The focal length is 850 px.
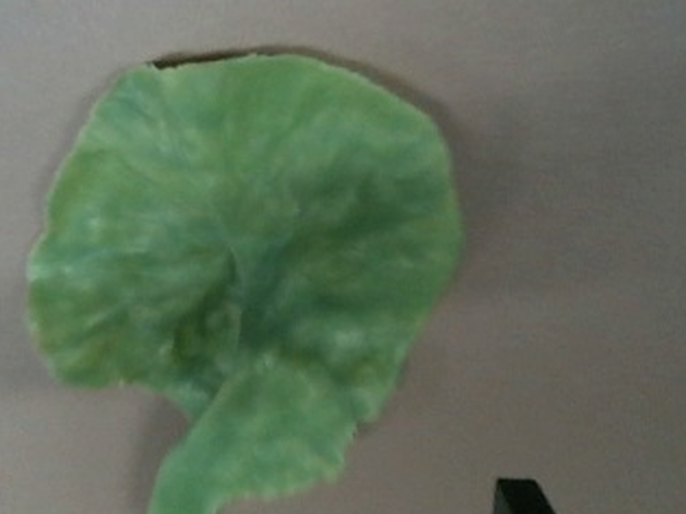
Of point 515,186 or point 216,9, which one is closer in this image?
point 216,9

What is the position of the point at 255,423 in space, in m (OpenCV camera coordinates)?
(-0.025, 0.046, 0.240)

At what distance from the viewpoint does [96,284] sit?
0.726 ft

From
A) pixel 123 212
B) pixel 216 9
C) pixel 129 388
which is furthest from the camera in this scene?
pixel 129 388

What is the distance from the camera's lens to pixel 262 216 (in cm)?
21.6

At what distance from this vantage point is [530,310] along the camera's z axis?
0.233m

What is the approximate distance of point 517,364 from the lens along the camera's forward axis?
0.790ft

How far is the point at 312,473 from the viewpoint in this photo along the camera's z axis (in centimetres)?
24.9

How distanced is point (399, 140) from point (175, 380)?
0.092m

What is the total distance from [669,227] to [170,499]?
0.515 feet

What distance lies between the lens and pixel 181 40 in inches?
7.71

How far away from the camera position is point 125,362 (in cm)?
23.2

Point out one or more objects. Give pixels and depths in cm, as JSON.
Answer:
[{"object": "lettuce", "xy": [245, 268], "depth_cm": 22.2}]

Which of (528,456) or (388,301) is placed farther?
(528,456)

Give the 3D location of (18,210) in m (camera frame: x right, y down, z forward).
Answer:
(-0.084, -0.012, 0.213)

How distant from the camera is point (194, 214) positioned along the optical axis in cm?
21.5

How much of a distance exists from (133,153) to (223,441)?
3.40 inches

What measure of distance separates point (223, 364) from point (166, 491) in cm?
4.3
